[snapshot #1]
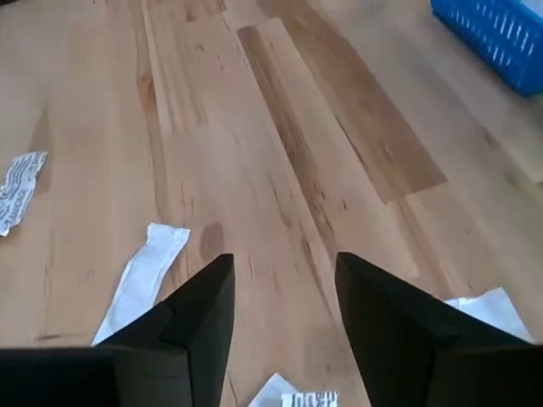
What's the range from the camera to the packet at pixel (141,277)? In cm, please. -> 22.6 centimeters
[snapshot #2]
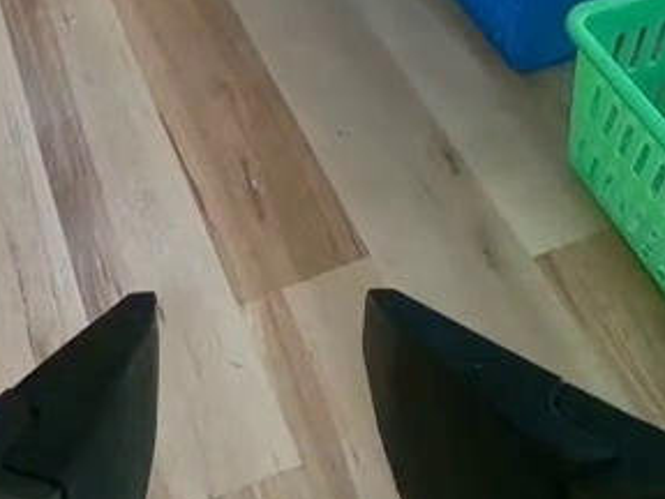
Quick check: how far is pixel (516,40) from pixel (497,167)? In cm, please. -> 4.4 centimeters
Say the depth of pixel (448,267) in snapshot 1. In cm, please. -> 20.6 centimeters
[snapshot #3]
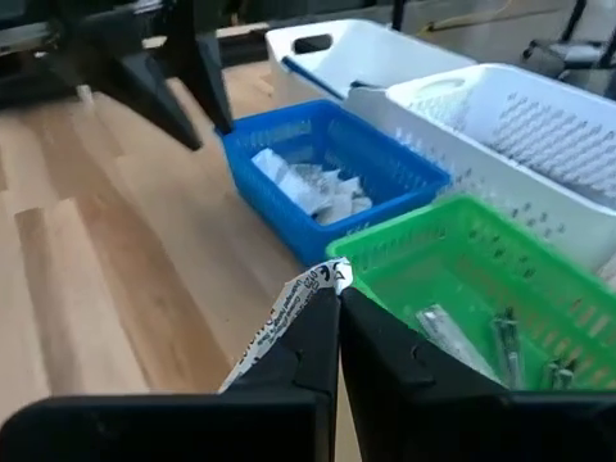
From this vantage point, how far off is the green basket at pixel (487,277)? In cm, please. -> 26.6 centimeters
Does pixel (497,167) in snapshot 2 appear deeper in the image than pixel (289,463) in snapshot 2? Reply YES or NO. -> YES
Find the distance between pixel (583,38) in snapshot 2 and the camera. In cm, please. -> 20.5 centimeters
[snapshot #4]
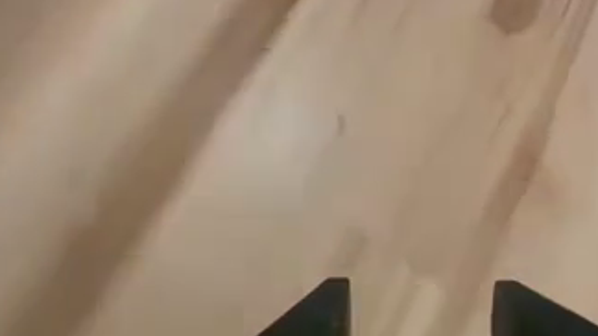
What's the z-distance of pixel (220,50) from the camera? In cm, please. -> 18.7 centimeters
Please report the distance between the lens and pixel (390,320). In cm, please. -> 18.2 centimeters
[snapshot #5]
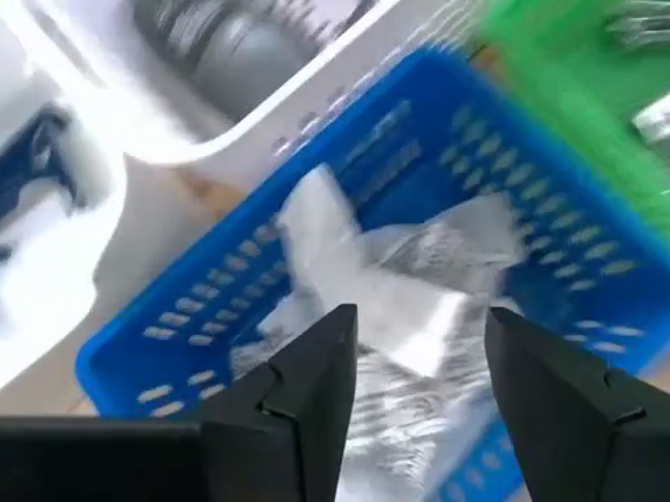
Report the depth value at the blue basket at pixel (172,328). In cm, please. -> 16.1 centimeters
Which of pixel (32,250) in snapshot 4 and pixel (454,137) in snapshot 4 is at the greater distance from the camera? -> pixel (454,137) in snapshot 4
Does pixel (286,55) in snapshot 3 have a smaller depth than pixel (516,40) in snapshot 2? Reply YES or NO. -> NO
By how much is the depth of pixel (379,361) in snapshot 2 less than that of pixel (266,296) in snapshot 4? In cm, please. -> 7.2 centimeters
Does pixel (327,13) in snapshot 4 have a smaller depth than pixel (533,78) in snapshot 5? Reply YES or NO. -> NO
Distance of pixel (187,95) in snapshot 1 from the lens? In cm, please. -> 31.4 centimeters
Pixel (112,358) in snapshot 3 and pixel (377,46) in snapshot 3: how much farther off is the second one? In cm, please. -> 25.8 centimeters
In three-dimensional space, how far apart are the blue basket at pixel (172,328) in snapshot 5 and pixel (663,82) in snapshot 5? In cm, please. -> 21.3 centimeters
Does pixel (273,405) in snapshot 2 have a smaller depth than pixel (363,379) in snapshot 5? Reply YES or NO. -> NO
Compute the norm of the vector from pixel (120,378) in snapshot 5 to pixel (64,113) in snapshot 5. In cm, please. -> 14.1 centimeters
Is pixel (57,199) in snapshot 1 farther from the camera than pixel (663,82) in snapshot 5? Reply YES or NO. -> YES
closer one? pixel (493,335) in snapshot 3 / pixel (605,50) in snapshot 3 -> pixel (493,335) in snapshot 3
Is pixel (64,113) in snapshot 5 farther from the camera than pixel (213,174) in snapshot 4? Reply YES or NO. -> YES
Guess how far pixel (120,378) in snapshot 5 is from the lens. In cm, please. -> 14.8 centimeters
